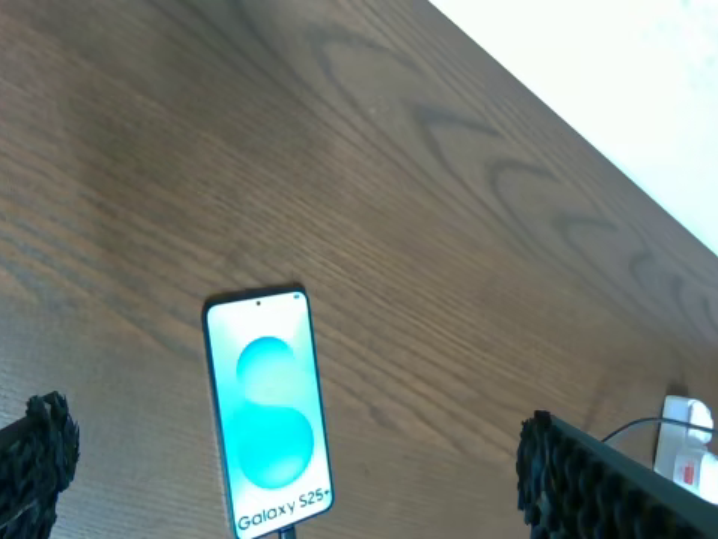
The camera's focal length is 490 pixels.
Check: the phone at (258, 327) lies to the left of the end effector?
yes
From this vantage point, how far off is the phone?
~12.7 inches
